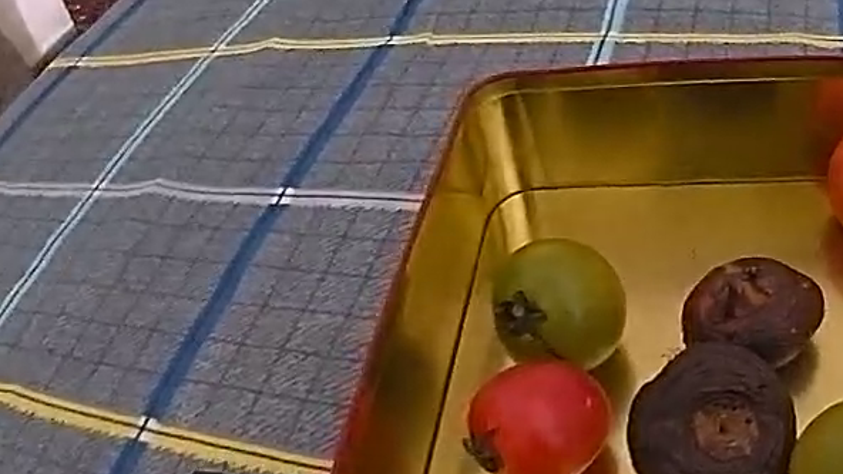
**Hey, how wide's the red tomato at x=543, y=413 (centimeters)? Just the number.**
3.3

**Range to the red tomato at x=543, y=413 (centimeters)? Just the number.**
19.9

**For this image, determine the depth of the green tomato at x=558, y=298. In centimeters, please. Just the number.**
21.9

